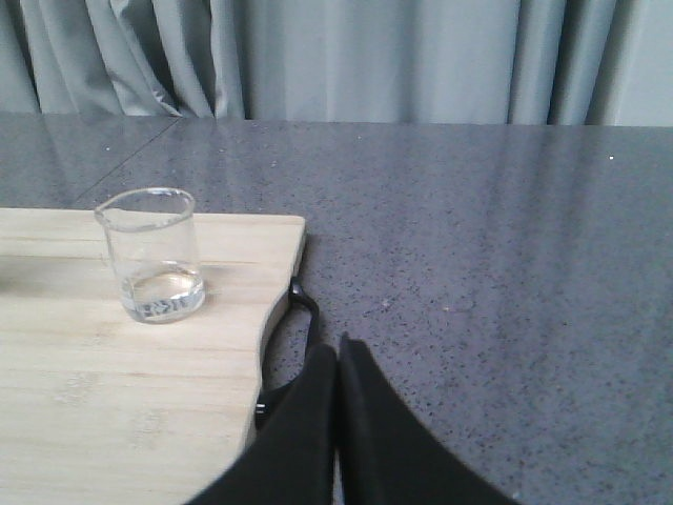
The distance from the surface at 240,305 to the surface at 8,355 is 11.5 centimeters.
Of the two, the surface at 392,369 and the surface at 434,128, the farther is the surface at 434,128.
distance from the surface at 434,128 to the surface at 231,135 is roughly 25.4 centimeters
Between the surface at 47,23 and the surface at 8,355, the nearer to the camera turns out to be the surface at 8,355.
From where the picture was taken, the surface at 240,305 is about 29.3 centimeters away.
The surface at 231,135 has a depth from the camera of 63.0 centimeters.
